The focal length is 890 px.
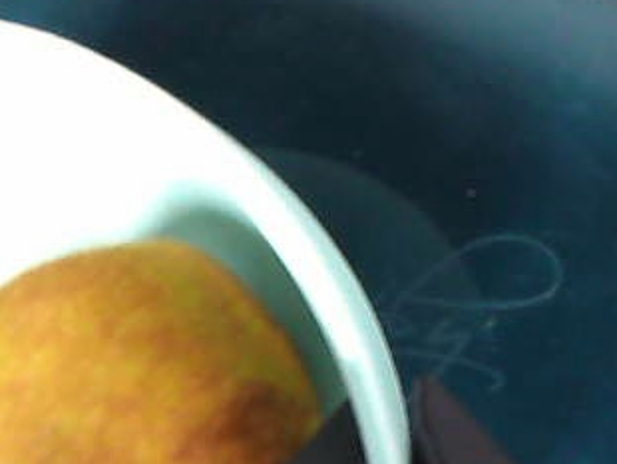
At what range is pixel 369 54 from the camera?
0.16 meters

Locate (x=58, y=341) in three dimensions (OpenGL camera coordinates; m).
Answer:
(-0.031, -0.014, -0.117)

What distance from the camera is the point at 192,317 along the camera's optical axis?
12.2 centimetres

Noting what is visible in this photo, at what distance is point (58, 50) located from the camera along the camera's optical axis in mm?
106

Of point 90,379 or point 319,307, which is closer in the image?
point 319,307

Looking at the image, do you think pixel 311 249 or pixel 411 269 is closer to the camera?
pixel 311 249

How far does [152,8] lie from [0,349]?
7.8 centimetres

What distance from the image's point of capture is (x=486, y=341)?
15.3 cm

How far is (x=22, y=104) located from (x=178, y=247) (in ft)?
0.09

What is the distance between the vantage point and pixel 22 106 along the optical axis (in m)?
0.13

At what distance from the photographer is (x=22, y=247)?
0.14m

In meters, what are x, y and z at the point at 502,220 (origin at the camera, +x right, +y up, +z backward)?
(0.034, 0.002, -0.153)

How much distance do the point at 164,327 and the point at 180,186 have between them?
2.0 cm

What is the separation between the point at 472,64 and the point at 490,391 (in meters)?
0.06

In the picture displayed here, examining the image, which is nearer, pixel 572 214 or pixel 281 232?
pixel 281 232

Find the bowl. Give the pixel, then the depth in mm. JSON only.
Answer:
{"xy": [385, 457], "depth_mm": 92}

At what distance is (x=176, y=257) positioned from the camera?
126 mm

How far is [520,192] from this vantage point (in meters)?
0.15
